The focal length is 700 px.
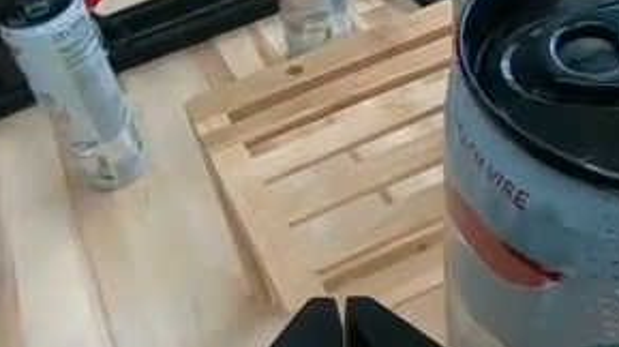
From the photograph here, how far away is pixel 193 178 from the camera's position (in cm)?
54.2

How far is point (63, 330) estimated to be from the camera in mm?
458

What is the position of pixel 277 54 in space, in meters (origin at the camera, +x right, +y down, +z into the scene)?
(-0.030, -0.107, 0.638)

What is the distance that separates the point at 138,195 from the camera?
53.7 cm

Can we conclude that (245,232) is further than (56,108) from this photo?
No

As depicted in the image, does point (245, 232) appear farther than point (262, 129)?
No

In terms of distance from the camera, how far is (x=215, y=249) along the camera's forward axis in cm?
49.0

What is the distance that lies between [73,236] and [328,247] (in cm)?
31.2

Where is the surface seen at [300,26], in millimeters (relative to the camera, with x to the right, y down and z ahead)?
(-8, -120, 583)

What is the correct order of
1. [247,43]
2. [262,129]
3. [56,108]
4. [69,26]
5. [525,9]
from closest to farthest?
1. [525,9]
2. [262,129]
3. [69,26]
4. [56,108]
5. [247,43]

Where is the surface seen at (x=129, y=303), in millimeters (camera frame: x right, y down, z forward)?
(-123, 88, 466)

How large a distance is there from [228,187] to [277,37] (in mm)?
385

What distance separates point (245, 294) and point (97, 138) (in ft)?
0.528

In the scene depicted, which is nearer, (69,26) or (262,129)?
(262,129)

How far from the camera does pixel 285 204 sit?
28.4 cm

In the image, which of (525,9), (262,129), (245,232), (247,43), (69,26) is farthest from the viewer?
(247,43)

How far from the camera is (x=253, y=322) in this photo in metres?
0.443

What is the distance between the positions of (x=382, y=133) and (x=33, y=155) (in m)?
0.392

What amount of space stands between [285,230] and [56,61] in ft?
0.837

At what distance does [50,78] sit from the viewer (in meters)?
0.461

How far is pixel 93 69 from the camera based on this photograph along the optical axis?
1.561 ft

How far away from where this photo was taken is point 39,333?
18.08 inches

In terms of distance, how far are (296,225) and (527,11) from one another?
0.182m
